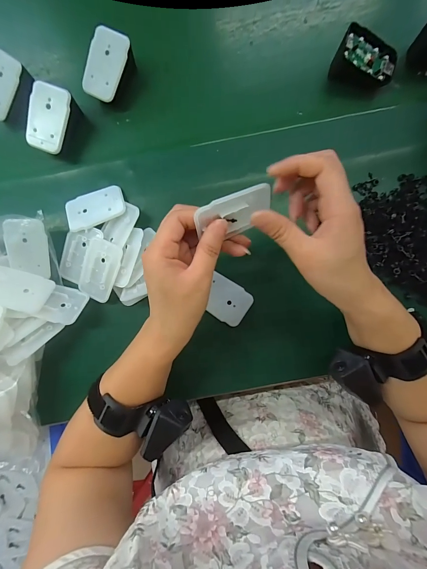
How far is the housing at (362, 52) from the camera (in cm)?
32.6
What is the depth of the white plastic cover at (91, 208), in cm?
32.5
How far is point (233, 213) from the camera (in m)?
0.23
